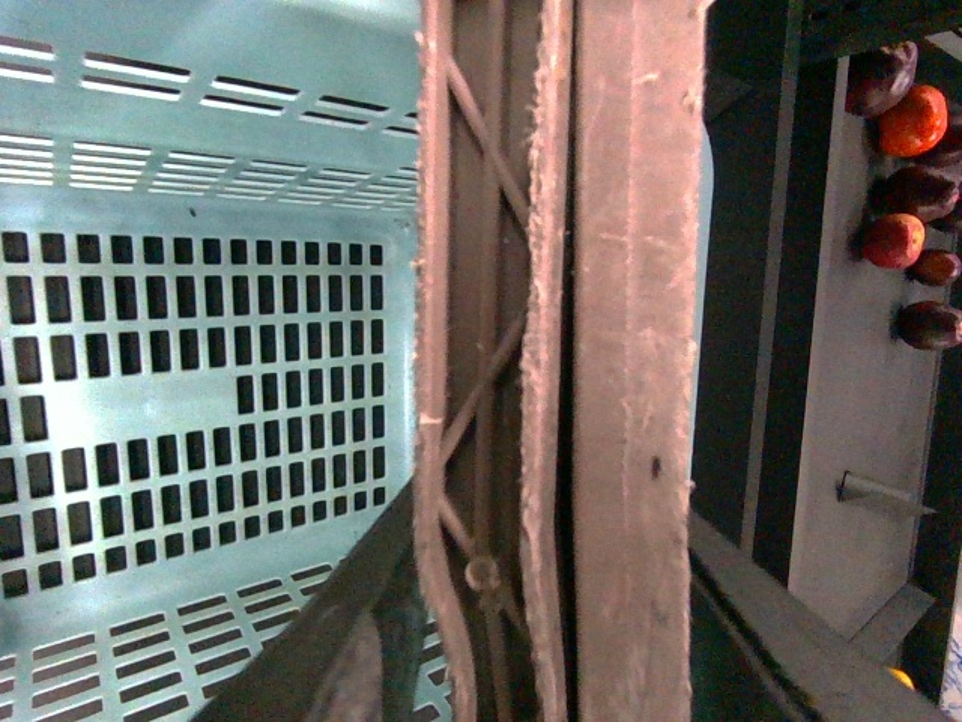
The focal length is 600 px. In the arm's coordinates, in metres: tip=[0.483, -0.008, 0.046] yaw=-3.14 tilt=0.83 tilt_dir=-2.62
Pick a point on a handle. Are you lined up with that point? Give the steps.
Handle: pixel (632, 378)
Going straight down, the gripper lands at: (118, 343)
Offset right in the image ≈ -0.010 m (measured parallel to the ground, though from here the point appears right of the landing spot)
Offset up in the image ≈ 0.024 m (measured parallel to the ground, though from here the point appears below the landing spot)
Image right, in the arm's axes = (cos(yaw), sin(yaw)) = (cos(-3.14), sin(-3.14)) = (-1.000, -0.002)
Image up, in the arm's axes = (-sin(yaw), cos(yaw)) = (0.002, -1.000)
Move = offset right × image right + offset up × image up = -0.010 × (-1.000, -0.002) + 0.024 × (0.002, -1.000) = (0.010, -0.024) m
New position = tip + move = (0.483, -0.008) + (0.010, -0.024) = (0.493, -0.032) m
Length of the move = √(0.010² + (-0.024)²) = 0.026 m
Lined up (within 0.02 m)? 0.026 ≥ 0.02, so no
